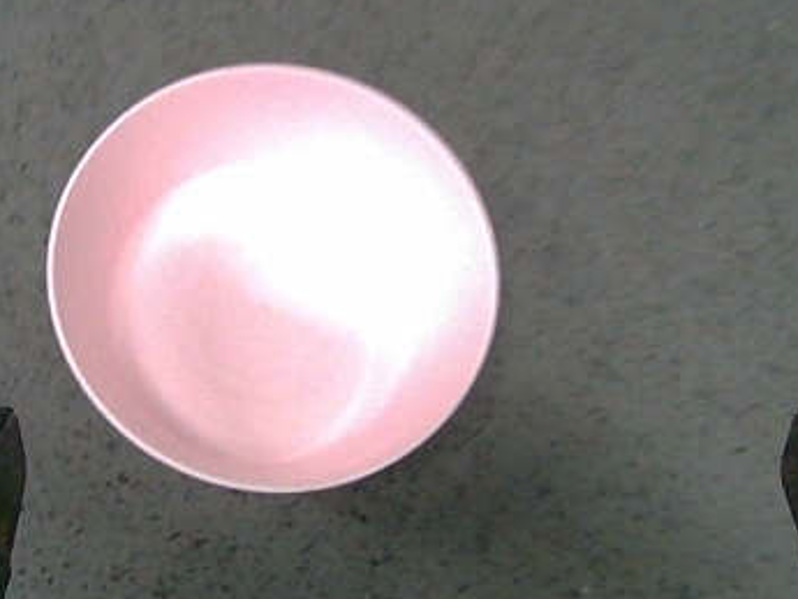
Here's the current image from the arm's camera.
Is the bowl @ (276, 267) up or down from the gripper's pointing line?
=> Move the gripper down.
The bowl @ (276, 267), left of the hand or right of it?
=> Pretty sure it's left.
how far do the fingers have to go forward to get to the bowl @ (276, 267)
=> The bowl @ (276, 267): 0.171 metres.
